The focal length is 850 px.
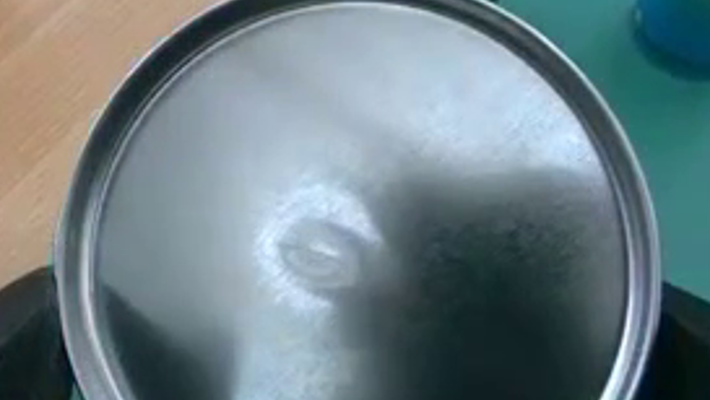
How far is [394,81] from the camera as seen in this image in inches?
3.88

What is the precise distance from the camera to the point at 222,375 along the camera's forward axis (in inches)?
3.76

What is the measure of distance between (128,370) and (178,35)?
0.039m

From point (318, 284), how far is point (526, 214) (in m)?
0.024

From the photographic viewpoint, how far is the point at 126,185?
0.098m

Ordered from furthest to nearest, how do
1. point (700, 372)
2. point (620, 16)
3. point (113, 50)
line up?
1. point (620, 16)
2. point (113, 50)
3. point (700, 372)

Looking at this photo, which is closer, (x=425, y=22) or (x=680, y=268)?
(x=425, y=22)

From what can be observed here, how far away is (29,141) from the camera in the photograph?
25.6 centimetres

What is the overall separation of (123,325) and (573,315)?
5.0cm

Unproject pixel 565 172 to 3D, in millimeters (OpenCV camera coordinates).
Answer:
(23, -3, 96)

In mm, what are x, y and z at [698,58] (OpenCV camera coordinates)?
(174, -73, 450)

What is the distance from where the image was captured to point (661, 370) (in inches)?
3.76

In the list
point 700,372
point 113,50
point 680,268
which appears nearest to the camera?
point 700,372

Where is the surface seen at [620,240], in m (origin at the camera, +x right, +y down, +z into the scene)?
(0.028, 0.004, 0.094)

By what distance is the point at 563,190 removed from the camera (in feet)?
0.314

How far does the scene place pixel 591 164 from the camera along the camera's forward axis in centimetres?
9.5

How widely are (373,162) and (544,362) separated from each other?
2.9cm

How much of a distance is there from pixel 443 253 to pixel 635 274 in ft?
0.066

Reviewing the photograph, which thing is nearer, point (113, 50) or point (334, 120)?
point (334, 120)

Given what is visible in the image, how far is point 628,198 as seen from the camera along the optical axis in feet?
0.308

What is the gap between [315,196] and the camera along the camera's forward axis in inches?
3.86

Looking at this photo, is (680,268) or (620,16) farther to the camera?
(620,16)
